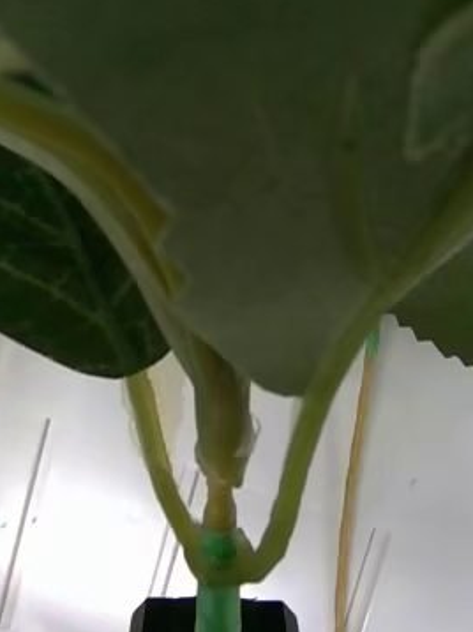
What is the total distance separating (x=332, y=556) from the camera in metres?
0.215

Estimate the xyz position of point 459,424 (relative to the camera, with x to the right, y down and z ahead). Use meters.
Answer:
(0.065, 0.032, 0.207)

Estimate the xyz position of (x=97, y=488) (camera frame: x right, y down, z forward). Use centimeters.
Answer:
(-4.4, 5.5, 22.4)

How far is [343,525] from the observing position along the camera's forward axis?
0.214m

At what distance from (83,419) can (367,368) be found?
0.090 m

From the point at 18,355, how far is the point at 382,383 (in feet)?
0.376

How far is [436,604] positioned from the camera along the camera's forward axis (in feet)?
0.698

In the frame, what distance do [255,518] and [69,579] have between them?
6.6 cm

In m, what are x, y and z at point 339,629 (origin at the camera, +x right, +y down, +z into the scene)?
(0.031, 0.096, 0.217)

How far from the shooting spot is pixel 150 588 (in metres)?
0.225

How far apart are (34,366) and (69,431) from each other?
24 millimetres

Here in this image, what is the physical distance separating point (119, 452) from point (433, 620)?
0.108 metres

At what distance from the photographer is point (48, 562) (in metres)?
0.229

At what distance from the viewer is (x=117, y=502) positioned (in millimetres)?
224

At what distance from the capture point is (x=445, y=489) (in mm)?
209

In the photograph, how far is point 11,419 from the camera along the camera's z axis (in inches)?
8.87

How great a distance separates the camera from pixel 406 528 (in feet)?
0.694
